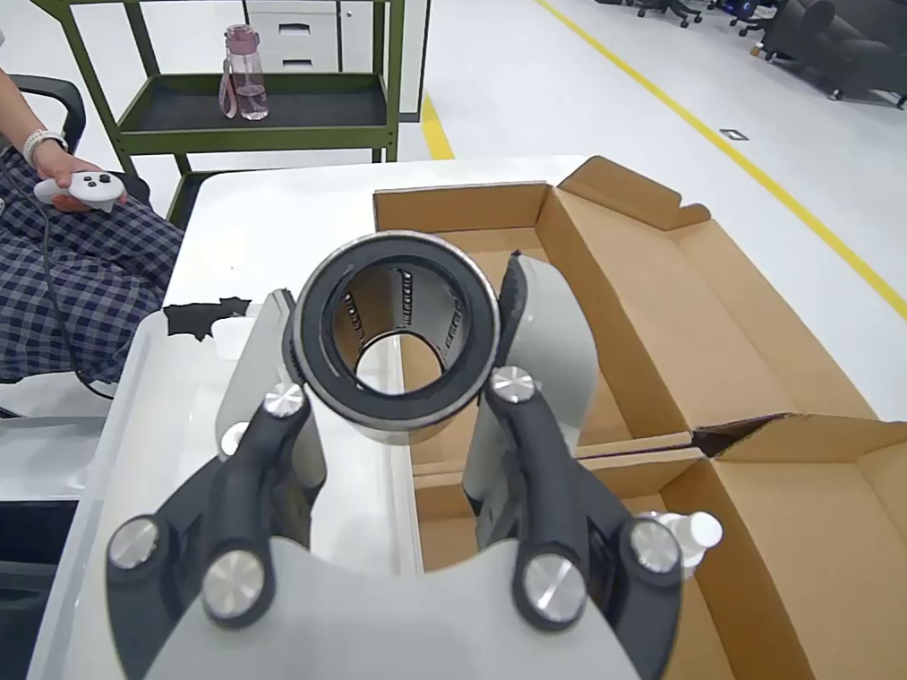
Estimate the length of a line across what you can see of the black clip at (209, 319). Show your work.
Physical size ≈ 6.2 cm
Edges: (168, 325), (244, 315)
Size in pixels = sqrt((244 - 168)^2 + (325 - 315)^2) = 77 px
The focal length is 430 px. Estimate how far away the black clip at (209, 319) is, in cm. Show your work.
Depth = focal length * physical size / size in pixels = 430 * 6.2 / 77 = 34.6 cm
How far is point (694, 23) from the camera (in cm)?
344.9
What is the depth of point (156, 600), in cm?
6.1
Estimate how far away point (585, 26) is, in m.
3.148
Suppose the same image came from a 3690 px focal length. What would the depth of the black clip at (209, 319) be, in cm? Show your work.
Depth = focal length * physical size / size in pixels = 3690 * 6.2 / 77 = 297.1 cm
